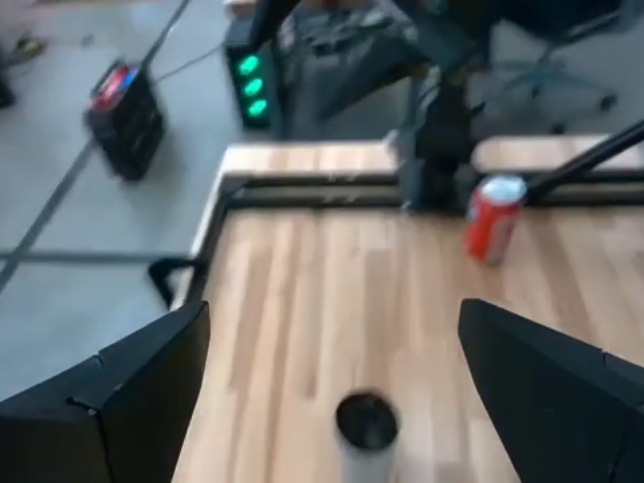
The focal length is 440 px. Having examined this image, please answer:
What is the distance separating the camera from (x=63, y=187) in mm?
2252

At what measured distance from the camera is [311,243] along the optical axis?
70.8 cm

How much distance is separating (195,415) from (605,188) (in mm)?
718

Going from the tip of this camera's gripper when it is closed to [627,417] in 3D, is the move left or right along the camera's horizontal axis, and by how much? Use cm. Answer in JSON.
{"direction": "right", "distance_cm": 3.8}

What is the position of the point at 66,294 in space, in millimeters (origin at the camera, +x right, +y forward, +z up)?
(-1081, 1768, -224)

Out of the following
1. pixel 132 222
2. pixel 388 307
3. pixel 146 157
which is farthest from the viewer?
pixel 146 157

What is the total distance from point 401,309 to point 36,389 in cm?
57.9

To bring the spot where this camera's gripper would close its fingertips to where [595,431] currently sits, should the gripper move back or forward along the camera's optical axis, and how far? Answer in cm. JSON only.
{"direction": "back", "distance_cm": 4.3}

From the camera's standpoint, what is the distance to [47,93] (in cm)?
297.5

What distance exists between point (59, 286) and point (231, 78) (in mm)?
1282

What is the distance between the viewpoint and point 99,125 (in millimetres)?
1970

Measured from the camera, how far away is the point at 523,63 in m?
2.420

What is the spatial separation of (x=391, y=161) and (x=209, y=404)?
20.64 inches

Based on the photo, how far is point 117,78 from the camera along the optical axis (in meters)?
2.142

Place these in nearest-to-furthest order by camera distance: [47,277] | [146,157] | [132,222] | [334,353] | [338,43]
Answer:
1. [334,353]
2. [47,277]
3. [132,222]
4. [146,157]
5. [338,43]

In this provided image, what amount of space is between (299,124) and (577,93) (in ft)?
4.980

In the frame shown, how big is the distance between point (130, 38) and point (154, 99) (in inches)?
60.12

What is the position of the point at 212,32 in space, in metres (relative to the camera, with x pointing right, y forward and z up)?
(-0.869, 3.393, 1.650)

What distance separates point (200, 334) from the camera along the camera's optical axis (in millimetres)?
97

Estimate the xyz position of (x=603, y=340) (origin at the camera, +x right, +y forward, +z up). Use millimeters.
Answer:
(356, 565, -125)

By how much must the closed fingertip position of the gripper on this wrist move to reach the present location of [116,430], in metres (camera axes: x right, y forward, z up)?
(-0.034, -0.049, -0.007)

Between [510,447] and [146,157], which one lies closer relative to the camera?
[510,447]

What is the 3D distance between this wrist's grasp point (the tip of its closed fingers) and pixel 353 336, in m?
0.495

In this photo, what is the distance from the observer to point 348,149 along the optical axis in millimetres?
856

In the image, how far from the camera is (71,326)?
65.30 inches

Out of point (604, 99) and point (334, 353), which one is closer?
point (334, 353)

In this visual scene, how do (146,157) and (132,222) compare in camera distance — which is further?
(146,157)
